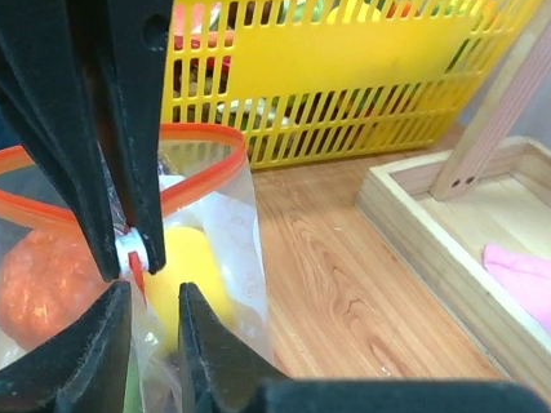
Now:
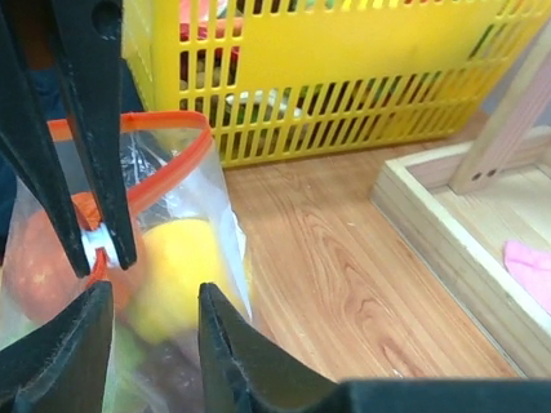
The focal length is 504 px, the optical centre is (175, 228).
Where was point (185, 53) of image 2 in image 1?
[178, 62]
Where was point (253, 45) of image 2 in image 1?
[243, 55]
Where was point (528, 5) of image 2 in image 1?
[500, 22]
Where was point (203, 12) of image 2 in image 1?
[196, 22]
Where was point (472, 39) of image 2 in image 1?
[449, 53]
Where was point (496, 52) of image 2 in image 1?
[471, 65]
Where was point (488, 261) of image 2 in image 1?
[469, 262]
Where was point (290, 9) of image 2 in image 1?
[279, 21]
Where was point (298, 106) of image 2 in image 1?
[286, 115]
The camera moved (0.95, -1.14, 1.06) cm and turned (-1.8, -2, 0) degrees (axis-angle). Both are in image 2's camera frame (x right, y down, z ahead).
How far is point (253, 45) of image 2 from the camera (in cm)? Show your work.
Same point in image 1: (243, 55)
Lens distortion: small
With the camera's turn undone = (243, 55) rotated by (1.8, 2, 0) degrees = (262, 36)
Parallax in x = 262 − 253 = 9 px, too small to triangulate
Estimated depth ≈ 42.7 cm
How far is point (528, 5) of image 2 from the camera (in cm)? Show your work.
Same point in image 1: (500, 22)
Lens distortion: small
With the camera's turn undone = (500, 22) rotated by (1.8, 2, 0) degrees = (530, -2)
Parallax in y = -2 − 5 = -7 px, too small to triangulate
Estimated depth ≈ 46.9 cm
